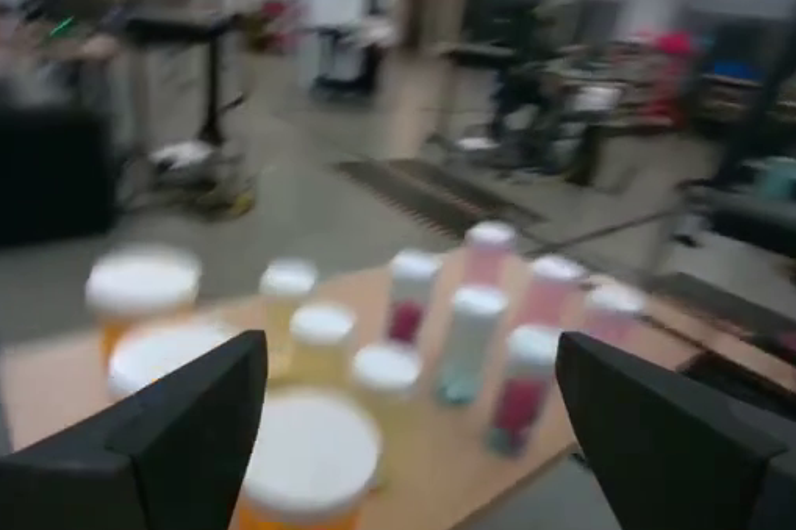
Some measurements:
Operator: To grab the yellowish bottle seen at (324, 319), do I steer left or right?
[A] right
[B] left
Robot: B
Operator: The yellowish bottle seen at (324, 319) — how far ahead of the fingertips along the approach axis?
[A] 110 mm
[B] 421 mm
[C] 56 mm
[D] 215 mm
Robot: A
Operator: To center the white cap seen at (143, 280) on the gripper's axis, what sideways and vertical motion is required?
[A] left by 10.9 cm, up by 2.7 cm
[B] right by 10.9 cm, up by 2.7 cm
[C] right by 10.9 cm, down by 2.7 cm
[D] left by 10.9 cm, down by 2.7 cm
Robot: D
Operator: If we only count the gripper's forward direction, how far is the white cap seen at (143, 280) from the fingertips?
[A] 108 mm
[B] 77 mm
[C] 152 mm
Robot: A
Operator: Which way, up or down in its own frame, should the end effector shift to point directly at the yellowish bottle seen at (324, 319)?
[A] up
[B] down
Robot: B
